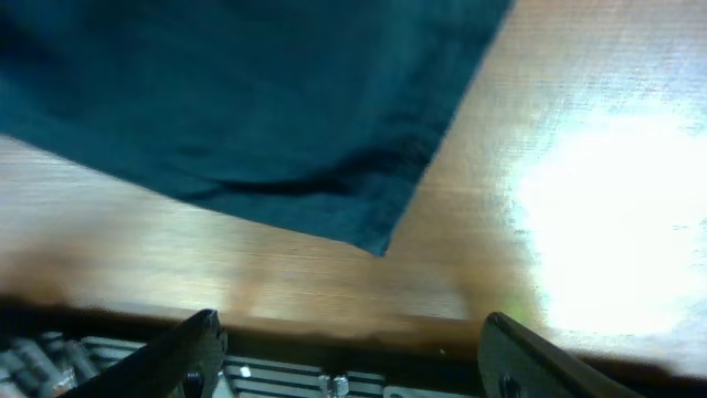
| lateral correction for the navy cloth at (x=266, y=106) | Left |
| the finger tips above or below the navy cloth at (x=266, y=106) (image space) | Below |
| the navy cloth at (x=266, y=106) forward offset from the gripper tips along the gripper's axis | 11 centimeters |
